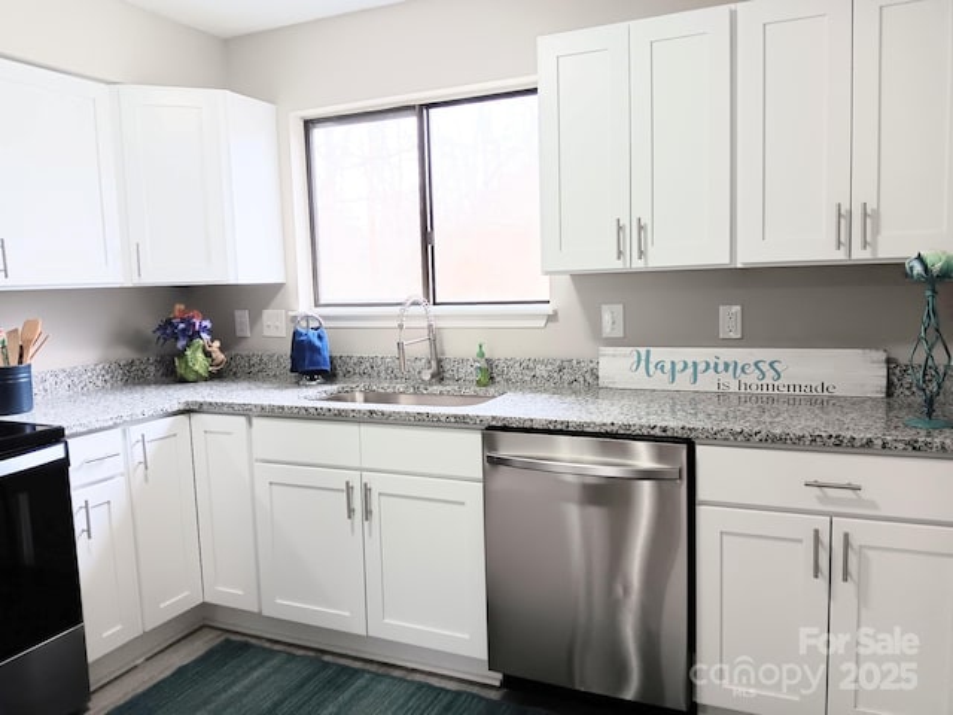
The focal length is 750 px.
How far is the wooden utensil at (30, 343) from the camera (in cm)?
255.1
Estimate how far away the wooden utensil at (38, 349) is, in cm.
271.1
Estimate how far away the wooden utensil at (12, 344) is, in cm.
253.9
